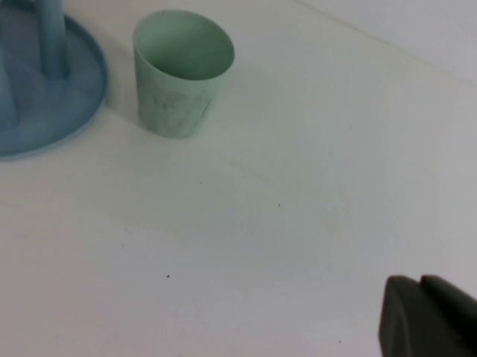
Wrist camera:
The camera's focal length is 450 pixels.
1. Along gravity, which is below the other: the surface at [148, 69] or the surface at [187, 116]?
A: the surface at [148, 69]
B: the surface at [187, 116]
B
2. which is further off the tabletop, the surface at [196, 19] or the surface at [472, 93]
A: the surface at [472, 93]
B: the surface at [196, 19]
B
